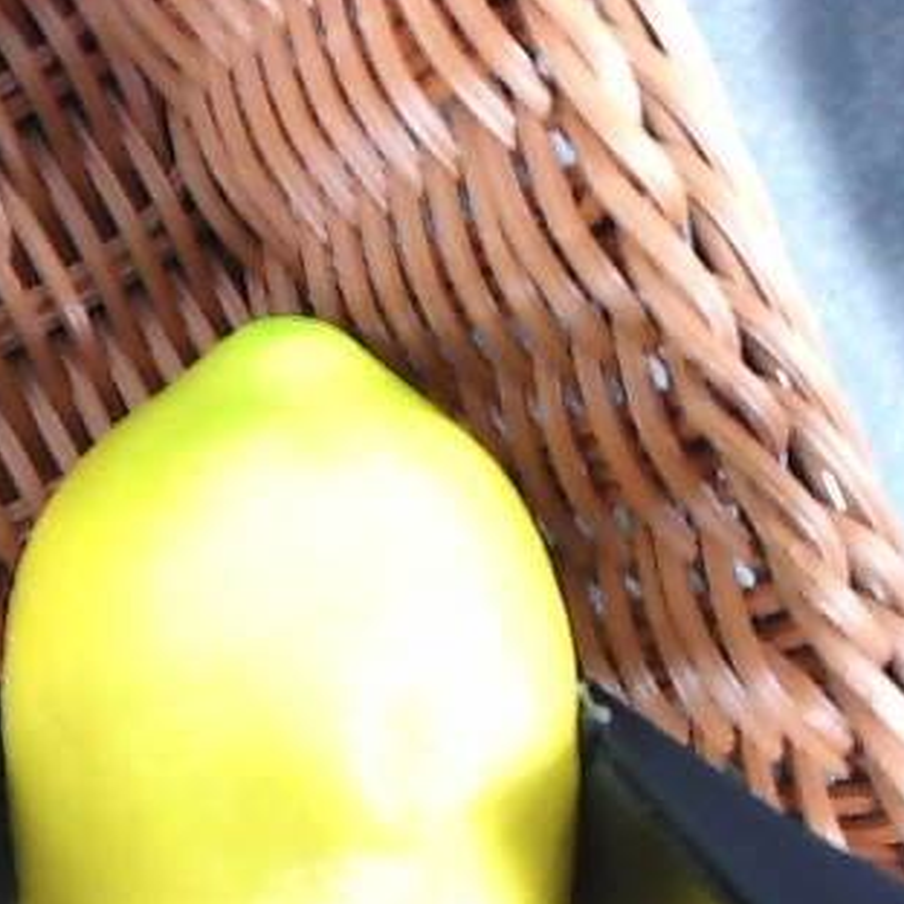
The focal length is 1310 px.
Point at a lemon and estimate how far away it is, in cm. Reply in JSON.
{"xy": [291, 696], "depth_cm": 10.2}
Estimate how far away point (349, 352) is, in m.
0.13
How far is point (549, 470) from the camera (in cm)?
13.6
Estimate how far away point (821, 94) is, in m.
0.18
